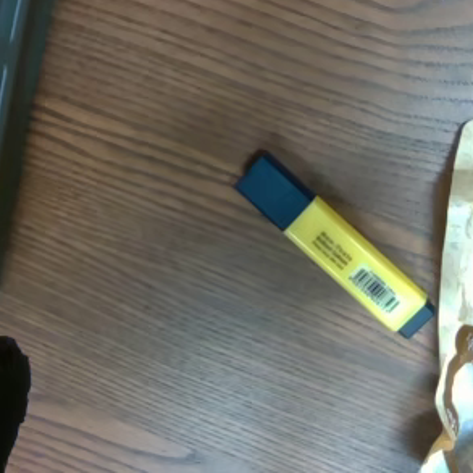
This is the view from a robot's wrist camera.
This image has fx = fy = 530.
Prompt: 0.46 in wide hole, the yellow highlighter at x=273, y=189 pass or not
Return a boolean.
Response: False

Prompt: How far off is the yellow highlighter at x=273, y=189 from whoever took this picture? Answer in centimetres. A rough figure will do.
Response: 25 cm from the camera.

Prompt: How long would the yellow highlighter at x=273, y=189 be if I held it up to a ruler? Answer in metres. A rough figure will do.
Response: About 0.11 m, I think.

